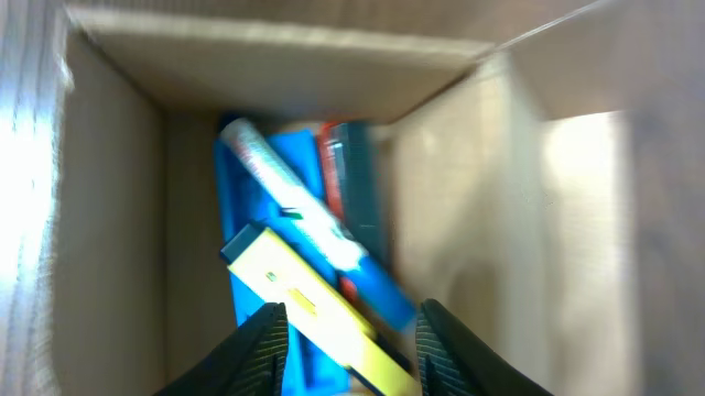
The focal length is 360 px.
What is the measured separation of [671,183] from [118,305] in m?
0.37

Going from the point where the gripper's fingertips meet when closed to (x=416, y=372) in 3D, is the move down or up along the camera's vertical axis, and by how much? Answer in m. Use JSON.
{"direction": "down", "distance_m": 0.057}

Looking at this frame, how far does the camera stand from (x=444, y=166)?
0.538ft

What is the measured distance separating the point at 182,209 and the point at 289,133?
72 mm

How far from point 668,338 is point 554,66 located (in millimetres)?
224

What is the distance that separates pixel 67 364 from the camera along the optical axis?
103 millimetres

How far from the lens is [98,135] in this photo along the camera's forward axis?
11.9 centimetres

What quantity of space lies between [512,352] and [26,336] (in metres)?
0.15

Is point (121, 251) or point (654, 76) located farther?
point (654, 76)

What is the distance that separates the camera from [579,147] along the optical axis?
0.23 metres

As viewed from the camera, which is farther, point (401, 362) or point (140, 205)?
point (401, 362)

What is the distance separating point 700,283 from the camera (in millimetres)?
279

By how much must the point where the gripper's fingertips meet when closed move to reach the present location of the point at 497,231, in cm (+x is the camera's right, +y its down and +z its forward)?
(5.5, -2.2, 3.7)

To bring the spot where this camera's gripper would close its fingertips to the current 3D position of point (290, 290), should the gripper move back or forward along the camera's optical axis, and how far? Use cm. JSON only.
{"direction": "forward", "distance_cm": 7.1}

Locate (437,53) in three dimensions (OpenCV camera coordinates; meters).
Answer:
(0.030, -0.048, 0.119)

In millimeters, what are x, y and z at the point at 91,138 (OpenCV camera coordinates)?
(-83, -19, 114)

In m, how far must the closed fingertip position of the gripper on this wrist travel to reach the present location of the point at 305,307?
0.08

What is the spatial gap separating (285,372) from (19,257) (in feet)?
0.42

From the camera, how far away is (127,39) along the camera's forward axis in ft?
0.35

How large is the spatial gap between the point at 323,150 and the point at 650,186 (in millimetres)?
258

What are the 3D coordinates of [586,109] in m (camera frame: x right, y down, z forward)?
(0.174, -0.064, 0.260)

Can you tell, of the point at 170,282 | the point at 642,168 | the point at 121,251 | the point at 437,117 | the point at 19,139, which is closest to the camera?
the point at 19,139

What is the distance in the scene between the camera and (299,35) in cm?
10.9

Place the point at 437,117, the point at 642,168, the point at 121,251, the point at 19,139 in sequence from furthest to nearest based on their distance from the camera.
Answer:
the point at 642,168 → the point at 437,117 → the point at 121,251 → the point at 19,139

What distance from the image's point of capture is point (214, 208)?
19.8 centimetres

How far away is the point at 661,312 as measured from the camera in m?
0.27

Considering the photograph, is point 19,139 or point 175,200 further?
point 175,200
